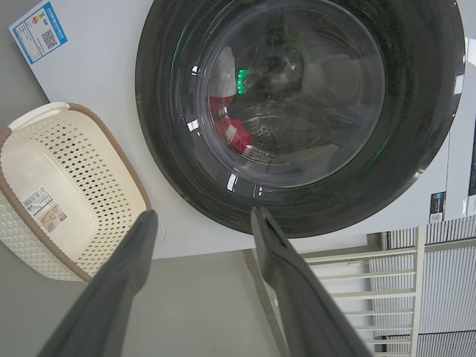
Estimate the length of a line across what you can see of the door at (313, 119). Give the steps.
Physical size ≈ 45.2 cm
Endpoints: (139, 119), (453, 119)
Apparent size = 453 − 139 = 314 px
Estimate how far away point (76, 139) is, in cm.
46.1
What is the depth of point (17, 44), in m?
0.433
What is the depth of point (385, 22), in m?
0.294
